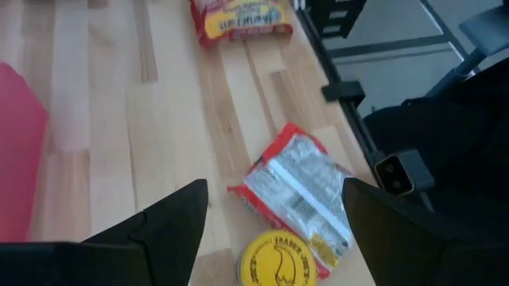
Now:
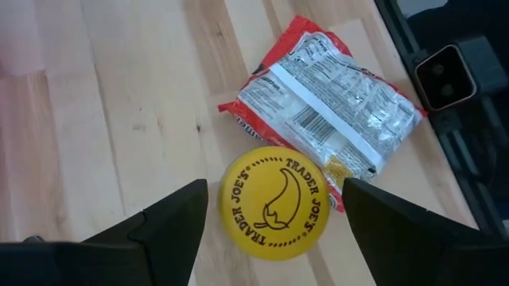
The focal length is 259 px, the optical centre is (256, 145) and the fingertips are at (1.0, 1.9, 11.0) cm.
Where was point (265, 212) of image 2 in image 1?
[277, 279]
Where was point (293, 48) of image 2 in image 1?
[285, 146]
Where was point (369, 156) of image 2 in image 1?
[342, 234]
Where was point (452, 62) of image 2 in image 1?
[398, 165]
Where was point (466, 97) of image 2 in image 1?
[409, 191]
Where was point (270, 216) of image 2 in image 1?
[280, 281]
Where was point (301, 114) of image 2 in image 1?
[291, 199]
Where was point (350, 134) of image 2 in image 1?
[328, 216]
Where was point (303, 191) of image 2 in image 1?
[296, 260]
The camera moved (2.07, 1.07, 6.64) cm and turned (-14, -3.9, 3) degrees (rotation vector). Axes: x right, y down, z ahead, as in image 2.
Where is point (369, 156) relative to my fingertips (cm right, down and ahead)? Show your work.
Same point in image 1: (342, 234)
Lens distortion: small
Without the rotation = (342, 234) rotated by (14, 3.9, -3) degrees = (360, 164)
Disparity in x = 360 − 369 = -9 px, too small to triangulate
Depth by eye ≈ 18.8 cm
Right of the camera = (x − centre x) × depth / focal length = (369 − 256) × 18.8 / 259 = 8.2 cm
Down from the camera = (y − centre y) × depth / focal length = (156 − 145) × 18.8 / 259 = 0.8 cm
Offset = (right, down, depth) − fingertips = (8.2, 0.8, 18.8) − (1.0, 1.9, 11.0) = (7.2, -1.1, 7.8) cm
Is that point where the fingertips would close? no
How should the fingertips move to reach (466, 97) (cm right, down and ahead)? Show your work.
Same point in image 1: (409, 191)
Lens distortion: small
Without the rotation = (409, 191) rotated by (14, 3.9, -3) degrees = (433, 119)
Disparity in x = 433 − 466 = -33 px
Pixels from centre = 433 − 256 = 177 px
Depth = (focal length × move right − pixels from centre × move ahead) / disparity = (259 × 2.07 − 177 × 6.64) / (-33) = (536.13 − 1175.28) / (-33) = -639.15 / (-33) = 19.4 cm
Right of the camera ≈ 16.0 cm
Down from the camera ≈ -3.7 cm
Offset = (right, down, depth) − fingertips = (16.0, -3.7, 19.4) − (1.0, 1.9, 11.0) = (15.0, -5.6, 8.4) cm
Is that point where the fingertips would close? no
